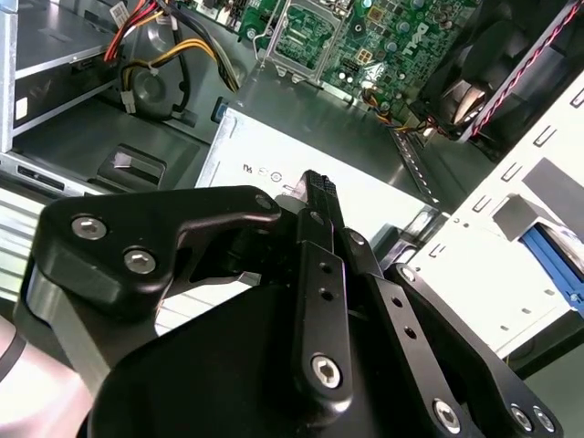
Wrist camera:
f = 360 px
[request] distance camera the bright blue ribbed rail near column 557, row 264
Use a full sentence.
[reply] Seen from the camera, the bright blue ribbed rail near column 557, row 264 lies at a depth of 32.0 cm.
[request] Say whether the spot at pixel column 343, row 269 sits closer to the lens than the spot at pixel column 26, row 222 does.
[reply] Yes
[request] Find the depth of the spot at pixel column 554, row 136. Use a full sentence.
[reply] The image puts the spot at pixel column 554, row 136 at a depth of 17.4 cm.
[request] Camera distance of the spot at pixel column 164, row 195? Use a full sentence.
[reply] From the lens, the spot at pixel column 164, row 195 is about 9.3 cm away.
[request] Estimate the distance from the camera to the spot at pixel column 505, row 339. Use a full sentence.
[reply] The distance between the lens and the spot at pixel column 505, row 339 is 51.4 cm.
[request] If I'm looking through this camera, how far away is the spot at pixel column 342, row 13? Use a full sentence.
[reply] The range from the camera to the spot at pixel column 342, row 13 is 28.1 cm.
